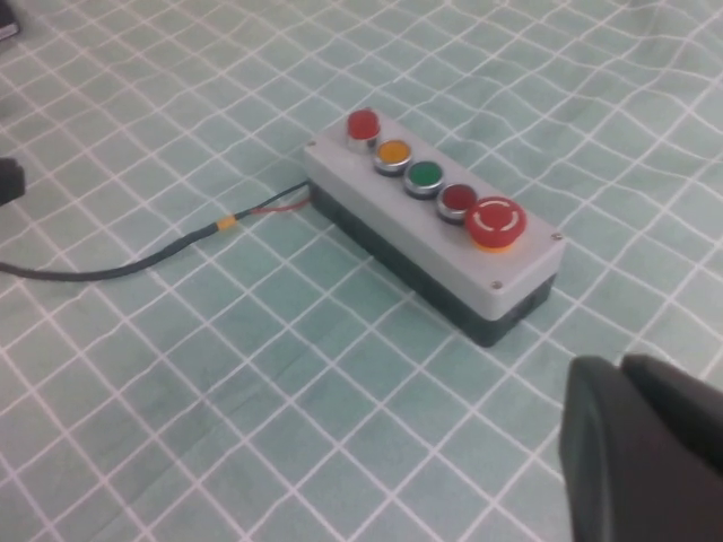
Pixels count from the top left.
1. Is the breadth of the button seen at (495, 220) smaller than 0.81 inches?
No.
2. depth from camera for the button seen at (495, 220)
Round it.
17 inches.
